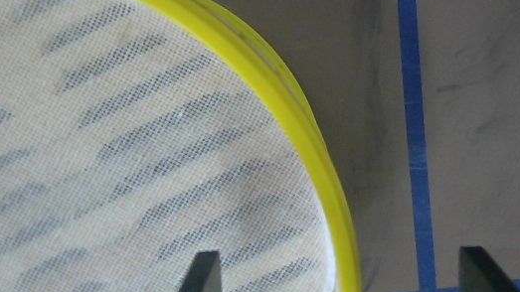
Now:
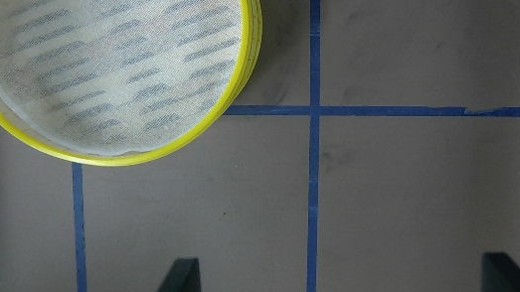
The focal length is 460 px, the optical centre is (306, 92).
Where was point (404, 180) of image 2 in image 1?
out of view
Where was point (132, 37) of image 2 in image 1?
[73, 284]
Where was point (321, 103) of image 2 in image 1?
[439, 285]
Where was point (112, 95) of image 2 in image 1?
out of view
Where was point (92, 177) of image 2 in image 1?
out of view
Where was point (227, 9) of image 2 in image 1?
[279, 202]
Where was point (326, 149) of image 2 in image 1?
out of view
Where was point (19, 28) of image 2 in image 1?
out of view
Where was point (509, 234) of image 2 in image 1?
out of view
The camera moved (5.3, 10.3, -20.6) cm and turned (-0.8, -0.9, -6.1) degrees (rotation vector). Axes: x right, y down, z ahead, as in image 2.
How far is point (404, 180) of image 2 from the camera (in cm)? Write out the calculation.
Match in image 1: out of view, so can't triangulate
Depth by eye ≈ 47.8 cm
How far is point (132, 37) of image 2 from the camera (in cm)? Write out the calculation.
Match in image 1: (73, 284)
Lens distortion: small
With the camera's turn undone = (73, 284) rotated by (0.8, 0.9, 6.1) degrees = (65, 250)
Parallax in y = 250 - 37 = 213 px
Pixels from centre = 250 - 92 = 158 px
Depth = (focal length × move down - pixels from centre × move ahead) / parallax = (460 × 10.3 - 158 × (-20.6)) / 213 = (4738 - (-3254.8)) / 213 = 7992.8 / 213 = 37.5 cm
